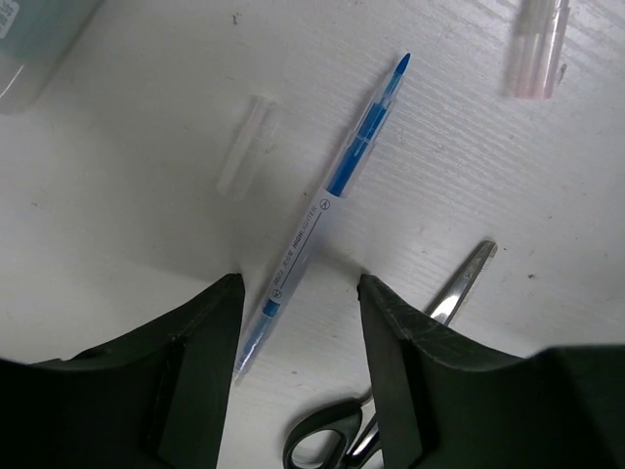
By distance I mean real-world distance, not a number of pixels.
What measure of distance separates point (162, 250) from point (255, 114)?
64mm

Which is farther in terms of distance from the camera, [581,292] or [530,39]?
[581,292]

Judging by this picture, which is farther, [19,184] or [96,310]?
[96,310]

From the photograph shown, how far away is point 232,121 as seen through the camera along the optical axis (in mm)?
123

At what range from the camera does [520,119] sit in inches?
4.73

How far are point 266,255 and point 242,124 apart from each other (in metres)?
0.049

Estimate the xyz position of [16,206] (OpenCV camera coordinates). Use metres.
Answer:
(-0.110, -0.012, 0.138)

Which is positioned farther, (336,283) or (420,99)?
(336,283)

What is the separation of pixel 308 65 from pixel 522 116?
0.069m

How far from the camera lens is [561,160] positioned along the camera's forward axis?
126 millimetres

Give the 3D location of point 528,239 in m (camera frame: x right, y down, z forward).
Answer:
(0.079, 0.000, 0.140)

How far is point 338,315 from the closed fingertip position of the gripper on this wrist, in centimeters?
2.3

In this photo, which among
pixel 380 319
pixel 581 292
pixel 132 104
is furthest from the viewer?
pixel 581 292

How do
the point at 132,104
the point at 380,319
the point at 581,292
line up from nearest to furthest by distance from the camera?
the point at 380,319 → the point at 132,104 → the point at 581,292

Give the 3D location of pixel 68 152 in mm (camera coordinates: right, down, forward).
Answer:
(-84, -30, 129)

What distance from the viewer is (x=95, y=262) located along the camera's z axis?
14.9cm

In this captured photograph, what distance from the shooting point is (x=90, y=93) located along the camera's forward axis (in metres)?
0.119

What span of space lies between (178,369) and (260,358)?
0.318ft

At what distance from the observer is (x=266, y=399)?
0.182 meters

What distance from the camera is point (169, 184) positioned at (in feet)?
0.436

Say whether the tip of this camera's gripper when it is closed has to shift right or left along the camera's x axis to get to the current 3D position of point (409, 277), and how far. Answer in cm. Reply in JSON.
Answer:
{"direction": "right", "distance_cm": 4.2}

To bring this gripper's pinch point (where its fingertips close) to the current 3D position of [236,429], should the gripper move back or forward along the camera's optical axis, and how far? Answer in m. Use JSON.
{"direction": "forward", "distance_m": 0.044}

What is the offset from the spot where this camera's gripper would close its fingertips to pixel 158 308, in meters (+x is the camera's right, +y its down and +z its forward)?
(-0.059, 0.012, 0.009)

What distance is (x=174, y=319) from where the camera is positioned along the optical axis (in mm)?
98

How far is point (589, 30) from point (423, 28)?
47mm

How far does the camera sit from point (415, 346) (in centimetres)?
7.9
